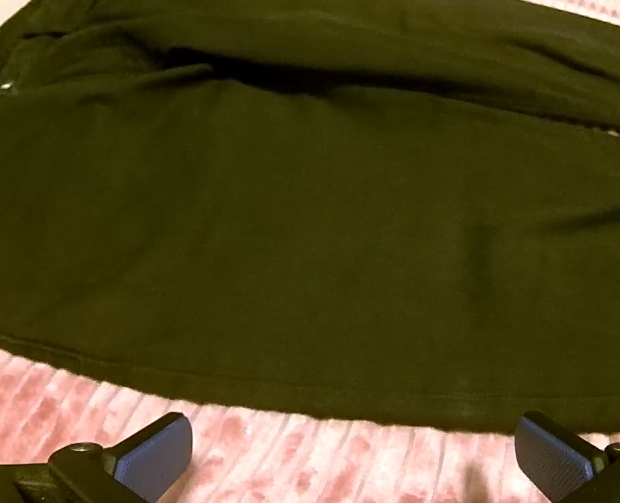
Operator: which of the point at <446, 426> and the point at <249, 145> does the camera see from farther away
A) the point at <446, 426>
B) the point at <249, 145>
Robot: B) the point at <249, 145>
Operator: How far away does the point at <370, 427> sit from the point where this was shot?
A) 3.8 inches
B) 11.3 inches
C) 19.5 inches
D) 6.6 inches
Robot: D) 6.6 inches
Operator: between the point at <99, 378> and the point at <255, 107> which is further from camera
A) the point at <255, 107>
B) the point at <99, 378>
Robot: A) the point at <255, 107>
